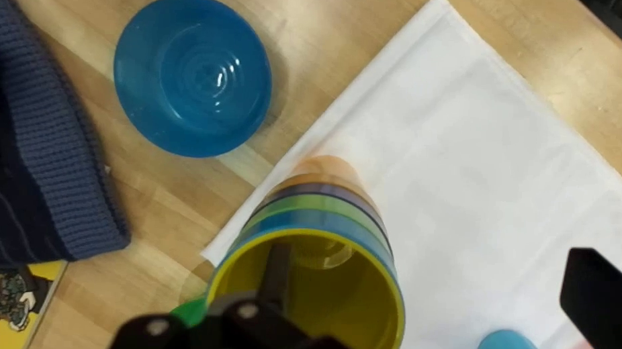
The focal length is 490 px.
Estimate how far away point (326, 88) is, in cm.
41.7
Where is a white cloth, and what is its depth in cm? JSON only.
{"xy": [498, 192], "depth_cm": 43.8}
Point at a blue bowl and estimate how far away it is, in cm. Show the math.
Location: (193, 78)
Edges: (127, 115), (257, 36)
Span in the image = √((257 − 127)² + (115 − 36)²) = 152 px
Real span ≈ 12.2 cm
Distance from the camera = focal length × real span ÷ span in the image = 490 × 12.2 ÷ 152 = 39.3 cm
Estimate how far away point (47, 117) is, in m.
0.41
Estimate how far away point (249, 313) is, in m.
0.11
